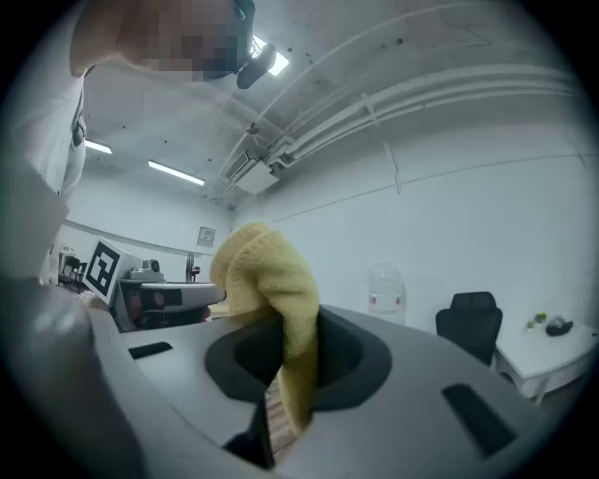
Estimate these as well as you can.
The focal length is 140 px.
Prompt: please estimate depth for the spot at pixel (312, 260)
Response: 1.70 meters

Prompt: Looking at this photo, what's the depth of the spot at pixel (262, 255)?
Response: 0.09 meters

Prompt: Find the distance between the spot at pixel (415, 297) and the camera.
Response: 0.89 meters

